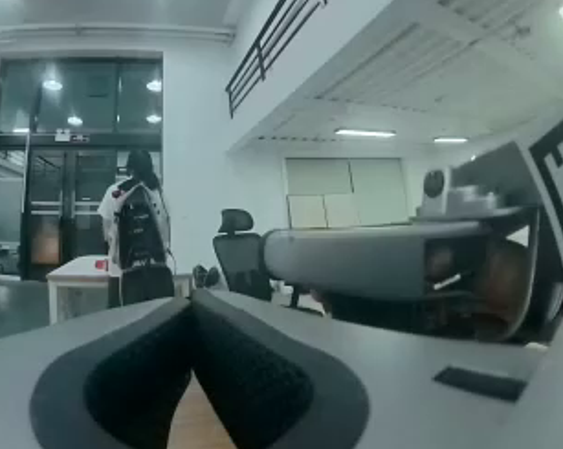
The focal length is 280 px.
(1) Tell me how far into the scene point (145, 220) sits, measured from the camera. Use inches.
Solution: 50.7
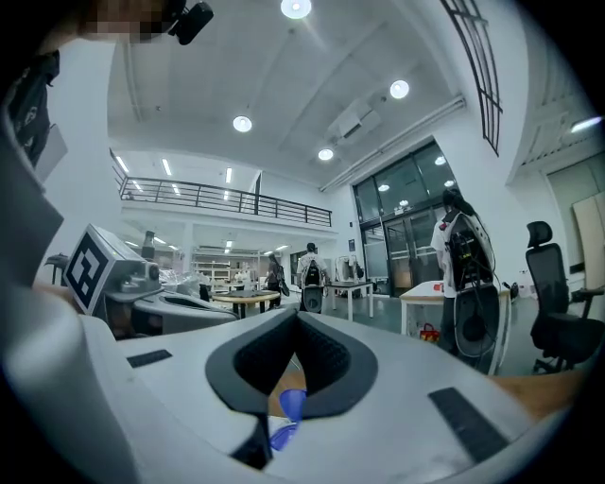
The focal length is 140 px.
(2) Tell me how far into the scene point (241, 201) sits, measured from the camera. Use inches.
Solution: 164.6
